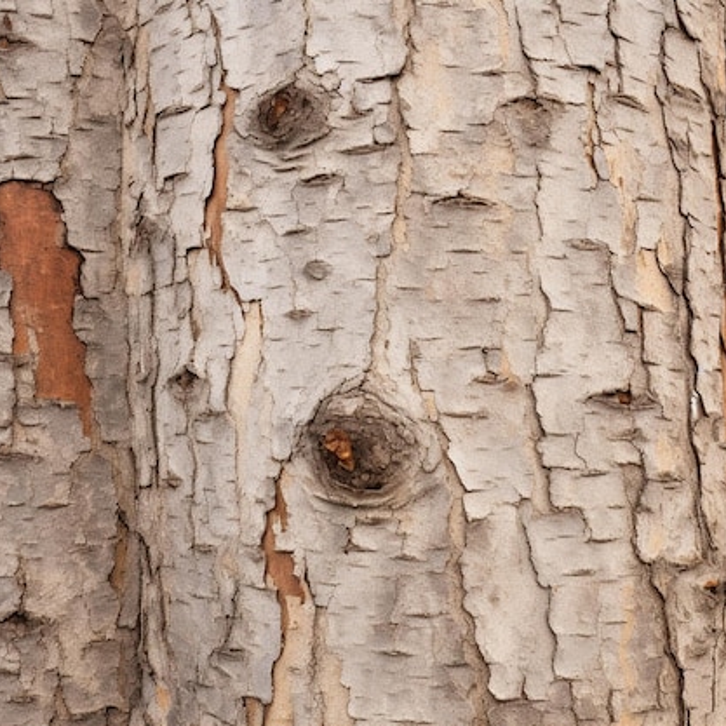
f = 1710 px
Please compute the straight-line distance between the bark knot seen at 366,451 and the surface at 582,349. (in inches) ~4.4 inches
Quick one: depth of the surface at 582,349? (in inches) ~31.0 inches
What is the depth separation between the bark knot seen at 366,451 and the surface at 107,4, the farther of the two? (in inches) ~6.1 inches
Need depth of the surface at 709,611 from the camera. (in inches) ~32.1 inches
